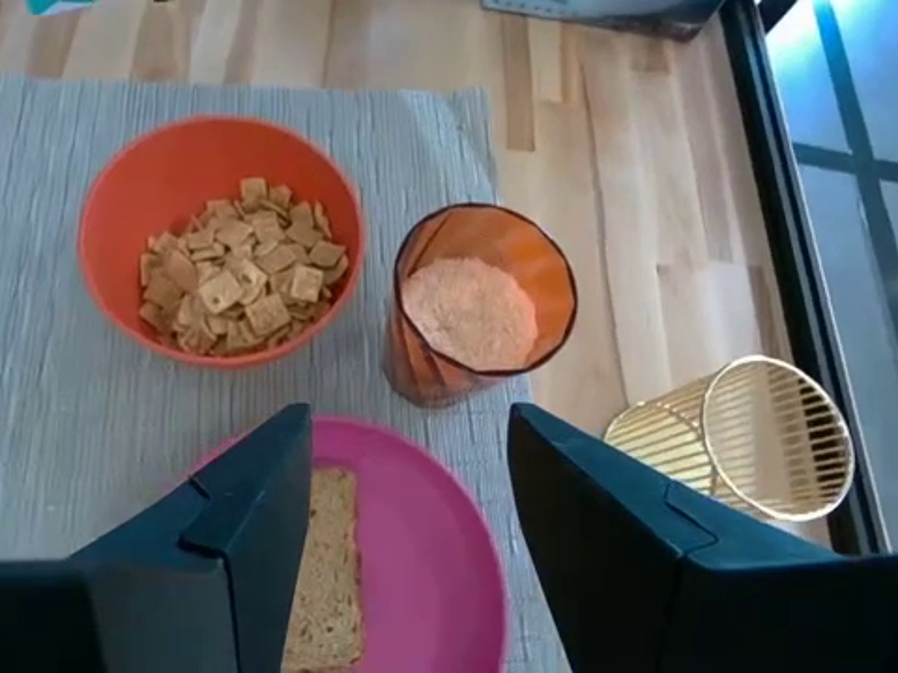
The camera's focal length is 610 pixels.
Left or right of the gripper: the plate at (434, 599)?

right

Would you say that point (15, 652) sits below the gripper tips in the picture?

yes

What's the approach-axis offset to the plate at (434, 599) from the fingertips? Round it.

16cm

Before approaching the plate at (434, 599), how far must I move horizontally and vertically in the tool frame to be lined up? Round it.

right: 3cm, down: 19cm

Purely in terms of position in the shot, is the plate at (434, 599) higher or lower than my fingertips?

lower

